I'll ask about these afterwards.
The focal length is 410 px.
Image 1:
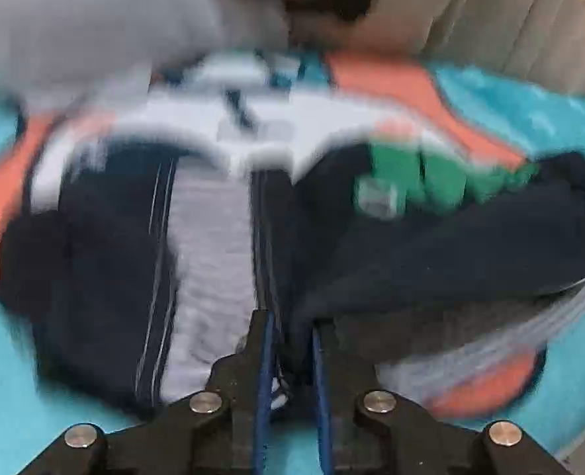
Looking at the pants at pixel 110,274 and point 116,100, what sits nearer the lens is the pants at pixel 110,274.
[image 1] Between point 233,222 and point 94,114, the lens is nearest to point 233,222.
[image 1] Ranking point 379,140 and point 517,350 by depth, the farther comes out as point 379,140.
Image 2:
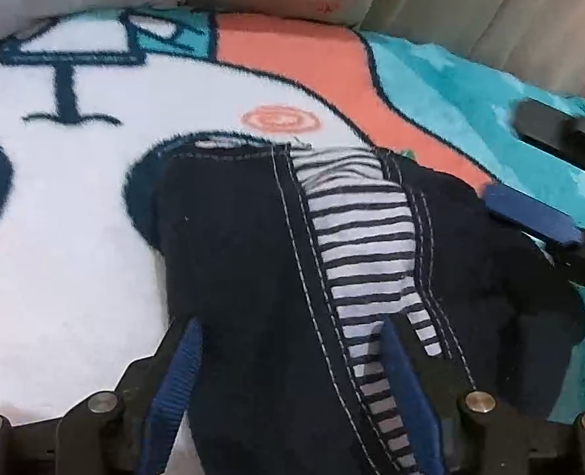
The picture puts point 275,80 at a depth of 25 cm.
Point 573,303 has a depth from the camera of 15 cm.
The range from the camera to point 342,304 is 13 cm.
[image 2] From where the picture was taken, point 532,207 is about 18 cm away.
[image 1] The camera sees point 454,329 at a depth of 19 cm.
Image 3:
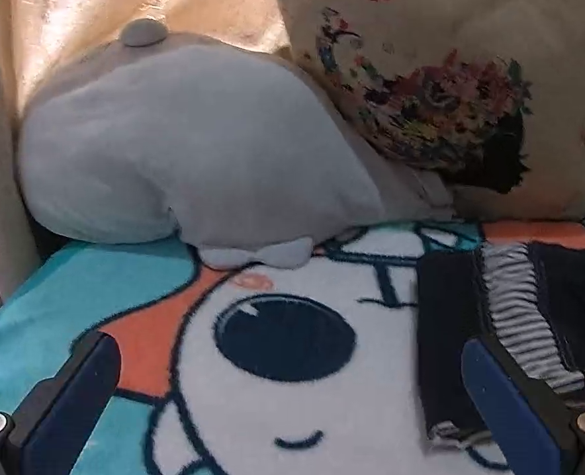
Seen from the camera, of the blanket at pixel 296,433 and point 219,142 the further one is point 219,142.
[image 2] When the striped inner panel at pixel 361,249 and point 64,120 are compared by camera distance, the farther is point 64,120.
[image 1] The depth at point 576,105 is 53 cm.
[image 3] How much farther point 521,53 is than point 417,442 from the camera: 6 cm.
